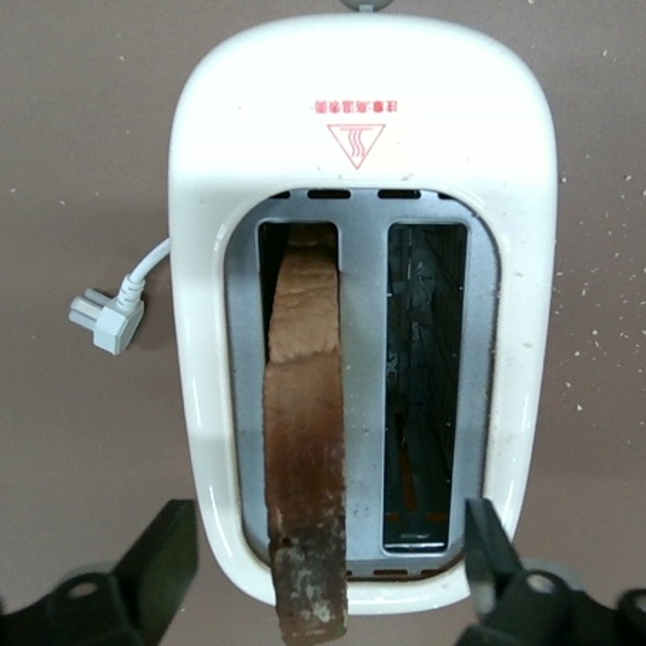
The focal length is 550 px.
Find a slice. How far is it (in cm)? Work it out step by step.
Position in the image: (303, 432)
Opposite edges: (264, 437), (342, 436)
Span in the image = √((342 - 264)² + (437 - 436)²) = 78 px
Physical span ≈ 1.8 cm
Depth = focal length × physical span / span in the image = 550 × 1.8 / 78 = 12.7 cm
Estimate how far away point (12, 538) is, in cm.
40.1
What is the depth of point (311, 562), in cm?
13.2
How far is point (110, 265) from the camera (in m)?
0.339
